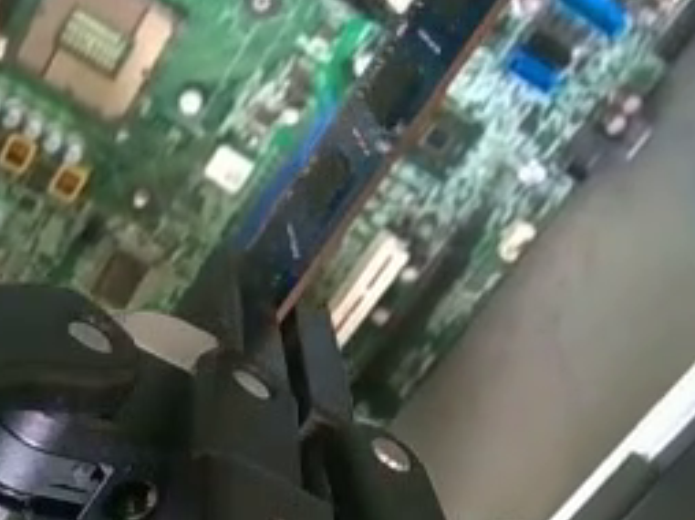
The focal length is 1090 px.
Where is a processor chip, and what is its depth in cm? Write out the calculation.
Location: (97, 36)
Edge pixels: (38, 3), (151, 70)
Apparent span = √((151 - 38)² + (70 - 3)²) = 131 px
Real span ≈ 4.0 cm
Depth = focal length · real span / apparent span = 1090 · 4.0 / 131 = 33.3 cm
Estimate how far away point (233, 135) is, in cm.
35.5
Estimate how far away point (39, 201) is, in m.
0.37
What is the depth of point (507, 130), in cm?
35.2
